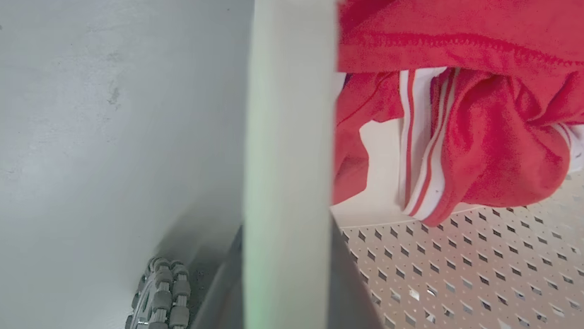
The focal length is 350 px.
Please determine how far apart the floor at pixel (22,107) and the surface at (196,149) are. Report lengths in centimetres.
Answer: ~17.4cm
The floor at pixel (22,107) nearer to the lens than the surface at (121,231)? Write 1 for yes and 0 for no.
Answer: 1
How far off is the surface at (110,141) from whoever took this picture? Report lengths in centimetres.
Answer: ~38.0cm
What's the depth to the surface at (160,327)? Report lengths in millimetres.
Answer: ~338mm
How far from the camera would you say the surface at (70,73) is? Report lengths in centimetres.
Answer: ~34.0cm
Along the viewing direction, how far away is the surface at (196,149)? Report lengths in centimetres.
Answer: ~40.8cm
